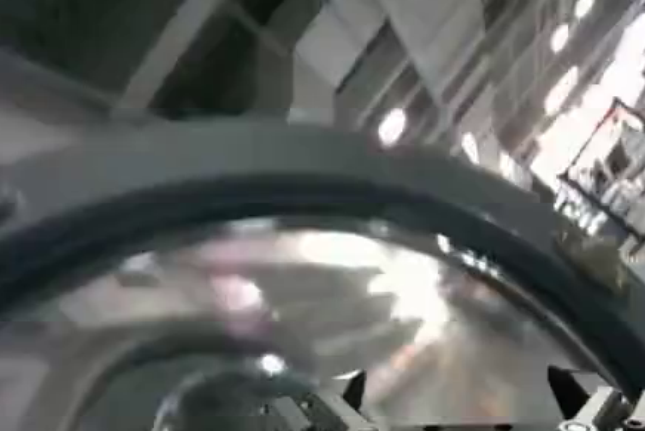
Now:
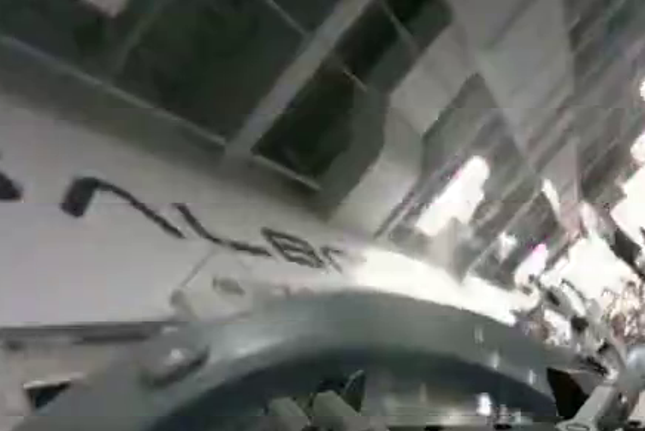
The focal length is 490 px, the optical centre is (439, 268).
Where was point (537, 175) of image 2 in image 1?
[456, 125]
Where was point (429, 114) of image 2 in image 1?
[340, 65]
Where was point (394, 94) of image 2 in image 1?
[299, 42]
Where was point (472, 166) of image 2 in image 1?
[390, 117]
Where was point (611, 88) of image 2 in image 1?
[522, 34]
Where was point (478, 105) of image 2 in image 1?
[391, 53]
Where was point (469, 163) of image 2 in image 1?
[386, 114]
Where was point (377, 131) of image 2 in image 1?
[285, 83]
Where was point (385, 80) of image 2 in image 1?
[289, 26]
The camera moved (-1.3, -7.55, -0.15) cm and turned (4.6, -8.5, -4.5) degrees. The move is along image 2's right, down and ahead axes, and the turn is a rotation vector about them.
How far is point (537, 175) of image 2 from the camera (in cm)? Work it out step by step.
Match in image 1: (456, 125)
Lens distortion: small
With the camera's turn undone = (456, 125) rotated by (-4.6, 8.5, 4.5) degrees = (538, 169)
Shift in y = 169 - 175 = -6 px, too small to triangulate
Estimated depth: about 688.7 cm
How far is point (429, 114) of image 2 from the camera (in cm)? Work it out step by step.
Match in image 1: (340, 65)
Lens distortion: small
With the camera's turn undone = (340, 65) rotated by (-4.6, 8.5, 4.5) degrees = (430, 109)
Shift in y = 109 - 114 = -5 px, too small to triangulate
Estimated depth: about 594.2 cm
